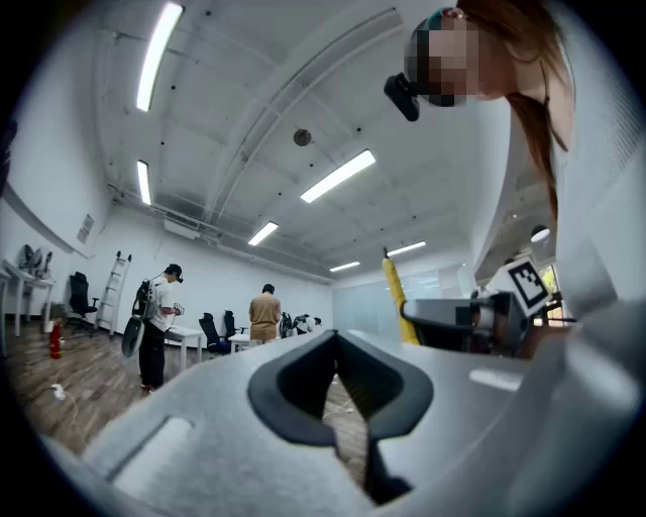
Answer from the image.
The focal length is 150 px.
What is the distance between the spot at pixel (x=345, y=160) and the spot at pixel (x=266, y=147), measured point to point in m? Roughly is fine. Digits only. 1.2
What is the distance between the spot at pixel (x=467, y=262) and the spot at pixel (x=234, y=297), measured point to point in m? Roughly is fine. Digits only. 6.2
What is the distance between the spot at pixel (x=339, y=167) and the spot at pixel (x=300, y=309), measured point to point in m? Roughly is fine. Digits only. 4.2
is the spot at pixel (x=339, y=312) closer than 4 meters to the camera No
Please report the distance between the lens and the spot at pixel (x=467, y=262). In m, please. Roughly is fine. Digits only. 3.2
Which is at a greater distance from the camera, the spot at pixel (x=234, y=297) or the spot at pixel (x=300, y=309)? spot at pixel (x=300, y=309)
